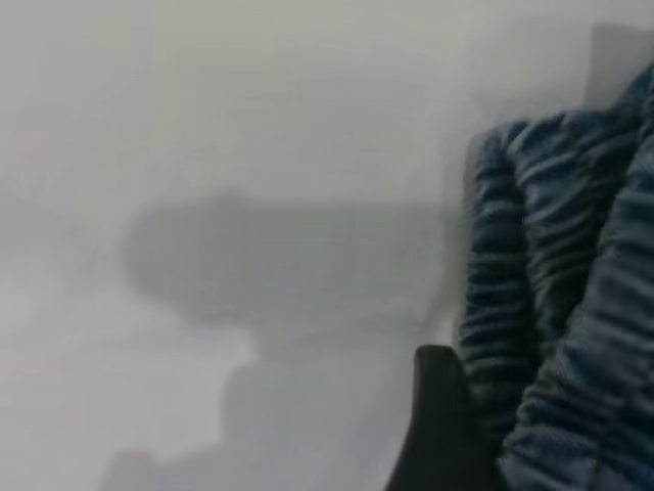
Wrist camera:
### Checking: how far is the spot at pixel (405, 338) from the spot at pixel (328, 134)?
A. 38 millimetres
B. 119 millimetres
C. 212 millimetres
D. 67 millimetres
D. 67 millimetres

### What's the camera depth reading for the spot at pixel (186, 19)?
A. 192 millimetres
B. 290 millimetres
A. 192 millimetres

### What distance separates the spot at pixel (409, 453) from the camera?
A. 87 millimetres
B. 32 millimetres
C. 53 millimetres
A. 87 millimetres

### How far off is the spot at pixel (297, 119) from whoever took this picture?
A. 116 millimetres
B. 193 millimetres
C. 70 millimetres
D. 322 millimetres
B. 193 millimetres

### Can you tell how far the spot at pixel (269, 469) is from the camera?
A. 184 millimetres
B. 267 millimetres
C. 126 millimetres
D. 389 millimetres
A. 184 millimetres

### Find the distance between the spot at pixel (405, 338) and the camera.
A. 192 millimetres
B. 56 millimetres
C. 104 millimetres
A. 192 millimetres

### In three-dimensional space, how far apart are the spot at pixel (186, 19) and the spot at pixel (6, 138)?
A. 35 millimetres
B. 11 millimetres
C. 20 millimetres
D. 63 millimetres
D. 63 millimetres

